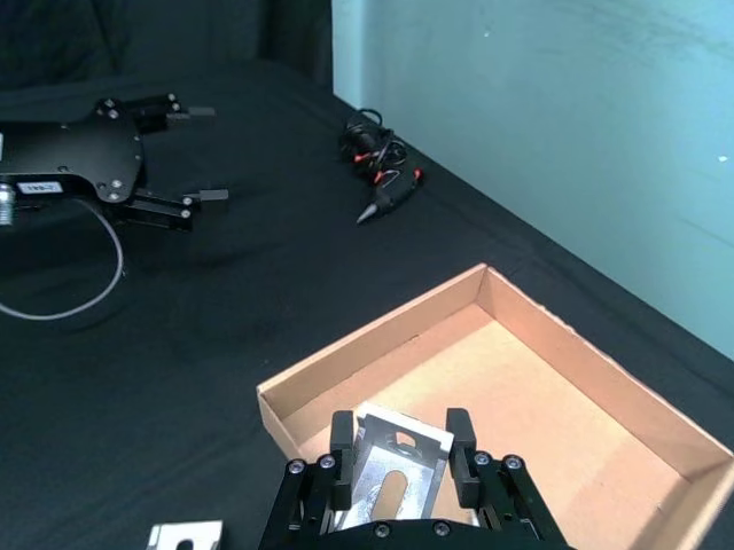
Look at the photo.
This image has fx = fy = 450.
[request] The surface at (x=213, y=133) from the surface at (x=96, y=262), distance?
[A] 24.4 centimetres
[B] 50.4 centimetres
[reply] A
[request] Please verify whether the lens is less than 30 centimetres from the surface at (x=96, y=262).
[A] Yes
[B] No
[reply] B
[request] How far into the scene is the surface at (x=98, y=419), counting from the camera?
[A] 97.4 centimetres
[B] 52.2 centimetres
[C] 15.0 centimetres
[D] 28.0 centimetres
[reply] D
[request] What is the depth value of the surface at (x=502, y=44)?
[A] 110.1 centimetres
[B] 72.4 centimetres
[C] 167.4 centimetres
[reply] B
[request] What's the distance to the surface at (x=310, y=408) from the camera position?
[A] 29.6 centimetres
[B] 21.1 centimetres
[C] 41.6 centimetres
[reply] A
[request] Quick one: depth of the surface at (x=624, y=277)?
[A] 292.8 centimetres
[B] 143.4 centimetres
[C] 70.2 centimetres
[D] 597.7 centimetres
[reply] C
